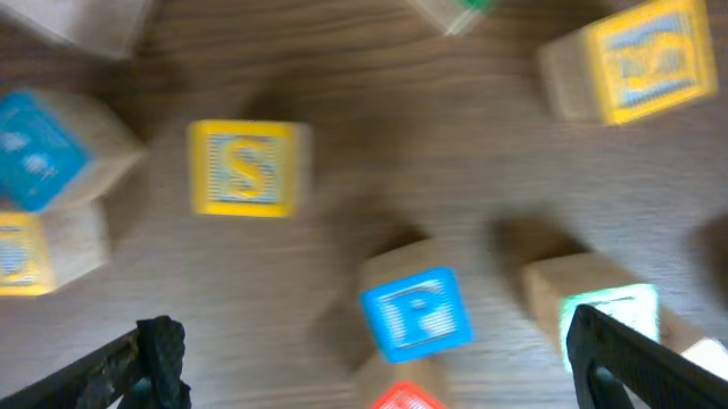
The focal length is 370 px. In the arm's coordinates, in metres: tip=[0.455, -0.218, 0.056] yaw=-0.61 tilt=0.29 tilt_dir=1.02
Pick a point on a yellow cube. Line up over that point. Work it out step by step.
Yellow cube: pixel (248, 155)
Spot straight below the gripper: (363, 280)
Offset right in the image ≈ -0.037 m
Offset up in the image ≈ 0.045 m
Image right, in the arm's axes = (cos(yaw), sin(yaw)) = (cos(-0.61), sin(-0.61)) = (0.820, -0.573)
Image up, in the arm's axes = (-sin(yaw), cos(yaw)) = (0.573, 0.820)
Move = offset right × image right + offset up × image up = -0.037 × (0.820, -0.573) + 0.045 × (0.573, 0.820) = (-0.005, 0.058) m
New position = tip + move = (0.455, -0.218) + (-0.005, 0.058) = (0.450, -0.160) m
Distance to move = √((-0.005)² + 0.058²) = 0.058 m
Lined up before the move (within 0.02 m)? 0.058 ≥ 0.02, so no
